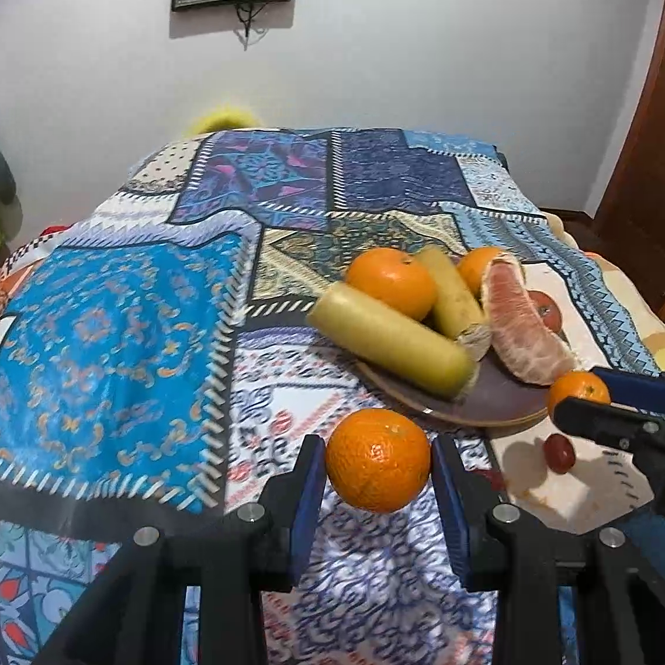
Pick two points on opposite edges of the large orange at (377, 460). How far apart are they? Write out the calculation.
Physical size ≈ 3.4 cm
Opposite edges: (364, 509), (391, 411)
Size in pixels = √((391 − 364)² + (509 − 411)²) = 102 px
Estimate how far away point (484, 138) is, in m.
1.379
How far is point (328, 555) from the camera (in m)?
0.167
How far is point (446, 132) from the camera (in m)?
1.305
